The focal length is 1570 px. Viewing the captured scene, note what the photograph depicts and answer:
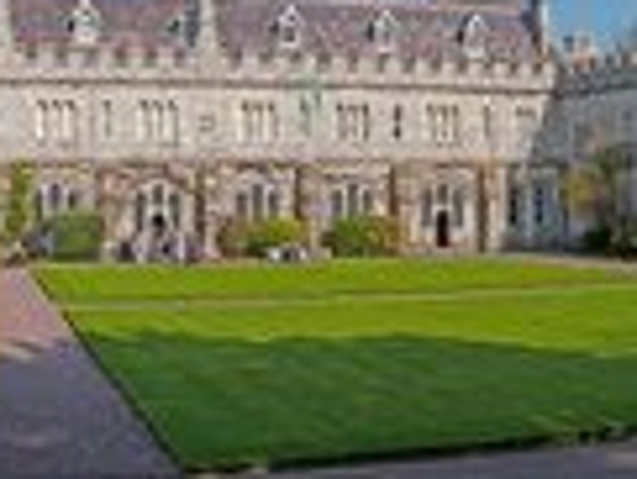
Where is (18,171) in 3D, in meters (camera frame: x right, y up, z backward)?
(-11.02, 2.49, -56.13)

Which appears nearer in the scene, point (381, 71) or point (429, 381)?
point (429, 381)

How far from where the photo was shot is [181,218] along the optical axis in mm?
58696

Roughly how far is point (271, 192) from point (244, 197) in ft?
3.39

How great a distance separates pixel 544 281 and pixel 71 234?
20.5 metres

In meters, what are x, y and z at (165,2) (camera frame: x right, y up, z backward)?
(-6.20, 9.38, -61.72)

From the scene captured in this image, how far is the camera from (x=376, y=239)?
5734 cm

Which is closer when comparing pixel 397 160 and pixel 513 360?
pixel 513 360

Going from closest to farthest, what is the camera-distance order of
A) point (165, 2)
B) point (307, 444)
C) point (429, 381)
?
point (307, 444) < point (429, 381) < point (165, 2)

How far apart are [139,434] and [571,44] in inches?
2182

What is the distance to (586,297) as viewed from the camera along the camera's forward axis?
33.7 m

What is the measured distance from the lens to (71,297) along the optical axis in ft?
111

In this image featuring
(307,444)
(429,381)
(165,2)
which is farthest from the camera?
(165,2)

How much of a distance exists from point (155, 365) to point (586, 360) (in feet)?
18.4

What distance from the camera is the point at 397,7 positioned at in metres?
65.5

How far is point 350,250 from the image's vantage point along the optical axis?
57077 millimetres

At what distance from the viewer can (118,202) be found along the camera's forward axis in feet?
190

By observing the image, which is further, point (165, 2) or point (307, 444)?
point (165, 2)

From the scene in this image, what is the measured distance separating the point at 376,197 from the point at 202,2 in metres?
10.0

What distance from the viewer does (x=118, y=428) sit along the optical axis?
15685mm

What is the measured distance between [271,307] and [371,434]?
52.4 feet

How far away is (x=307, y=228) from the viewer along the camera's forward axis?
57.5 m

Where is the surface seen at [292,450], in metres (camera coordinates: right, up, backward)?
(-0.30, -1.87, -14.20)
